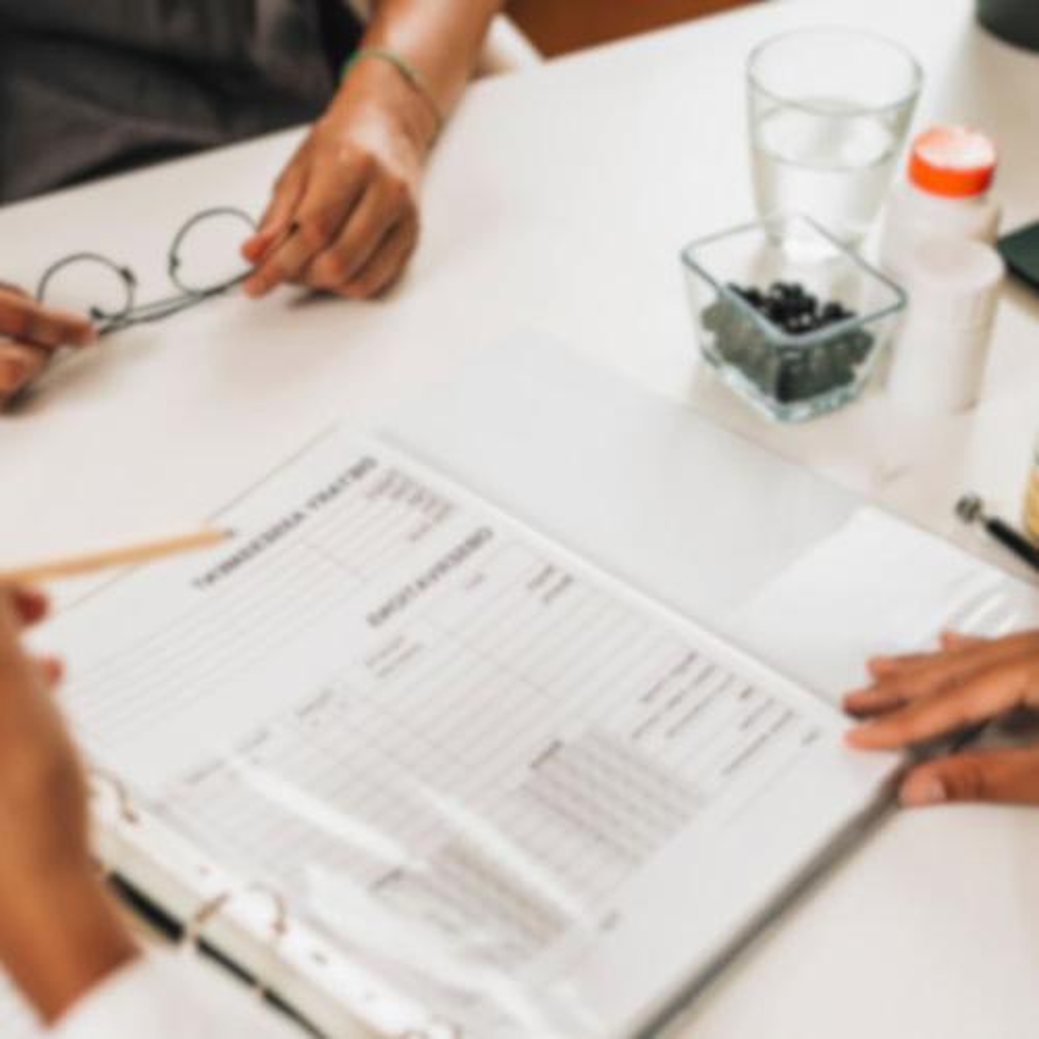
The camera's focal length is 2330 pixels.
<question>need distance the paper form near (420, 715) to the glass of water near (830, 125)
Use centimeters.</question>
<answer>36.1 centimeters</answer>
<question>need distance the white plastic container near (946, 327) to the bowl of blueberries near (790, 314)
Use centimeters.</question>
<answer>6.4 centimeters</answer>
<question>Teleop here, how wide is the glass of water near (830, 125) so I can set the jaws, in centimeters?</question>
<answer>8.7 centimeters</answer>
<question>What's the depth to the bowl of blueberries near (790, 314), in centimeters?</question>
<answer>96.4 centimeters</answer>
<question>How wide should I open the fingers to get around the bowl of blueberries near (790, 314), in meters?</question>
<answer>0.094 meters</answer>
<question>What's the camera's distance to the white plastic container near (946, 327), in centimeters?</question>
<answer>96.0 centimeters</answer>
